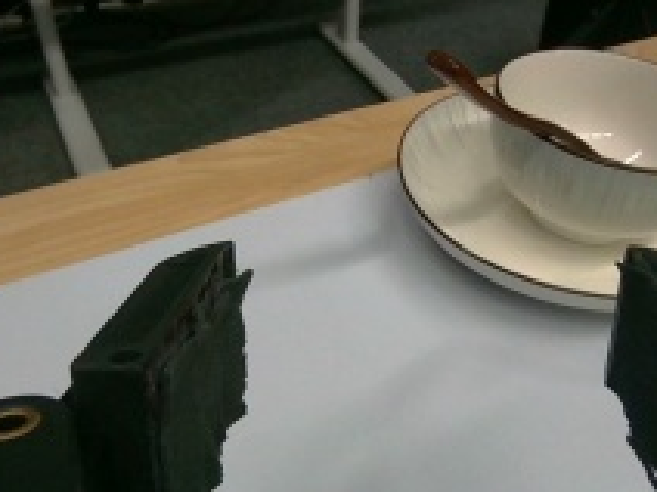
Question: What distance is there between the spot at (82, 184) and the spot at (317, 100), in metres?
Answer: It's about 1.373 m.

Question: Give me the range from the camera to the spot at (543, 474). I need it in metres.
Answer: Depth: 0.244 m.

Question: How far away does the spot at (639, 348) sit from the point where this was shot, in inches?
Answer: 3.6 in from the camera.

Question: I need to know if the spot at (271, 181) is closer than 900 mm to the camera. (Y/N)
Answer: Y

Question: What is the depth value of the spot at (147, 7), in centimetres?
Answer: I'd say 208.6 cm.

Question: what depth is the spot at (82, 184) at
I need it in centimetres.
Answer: Roughly 40.6 cm from the viewpoint.

